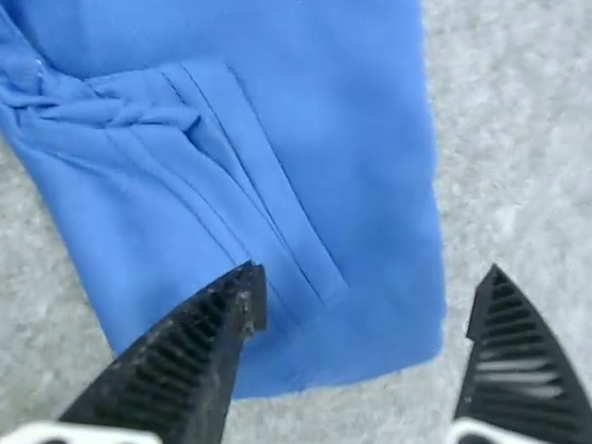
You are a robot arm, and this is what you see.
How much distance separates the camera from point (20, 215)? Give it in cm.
15.8 centimetres or so.
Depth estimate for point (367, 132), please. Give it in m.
0.188 metres from the camera.
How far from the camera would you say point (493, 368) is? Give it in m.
Its depth is about 0.093 metres.
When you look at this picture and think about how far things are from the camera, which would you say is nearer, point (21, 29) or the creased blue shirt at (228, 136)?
The closer one is point (21, 29).
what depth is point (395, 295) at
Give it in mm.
The camera is 216 millimetres from point (395, 295).
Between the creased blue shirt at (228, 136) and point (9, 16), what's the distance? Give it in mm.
Around 72 millimetres.
